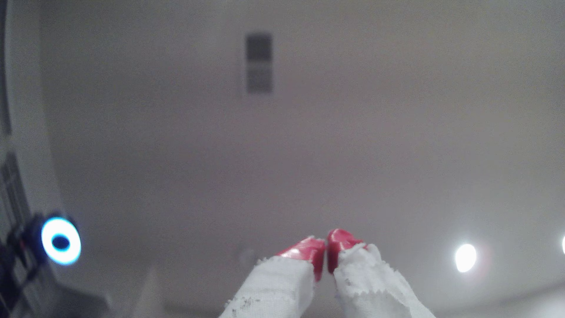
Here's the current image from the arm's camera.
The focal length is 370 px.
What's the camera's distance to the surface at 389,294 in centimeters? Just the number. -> 8.3
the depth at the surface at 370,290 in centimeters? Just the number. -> 8.6
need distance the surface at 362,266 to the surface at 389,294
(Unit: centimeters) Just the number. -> 1.5
